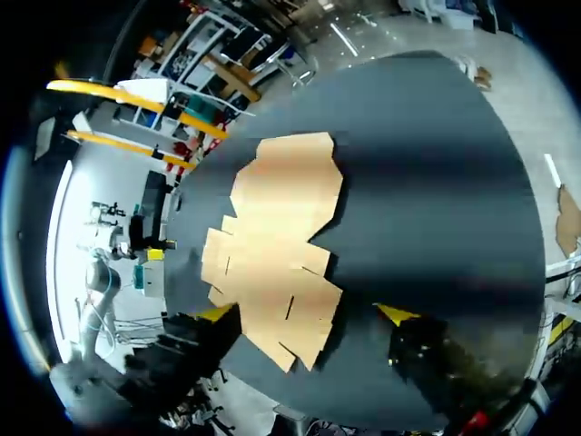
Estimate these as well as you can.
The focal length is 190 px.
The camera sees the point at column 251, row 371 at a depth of 32.1 cm.
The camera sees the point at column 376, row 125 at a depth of 24.7 cm.
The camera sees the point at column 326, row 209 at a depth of 27.1 cm.
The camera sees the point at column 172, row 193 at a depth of 134.7 cm.
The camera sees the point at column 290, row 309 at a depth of 28.5 cm.
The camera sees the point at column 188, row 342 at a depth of 6.1 cm.
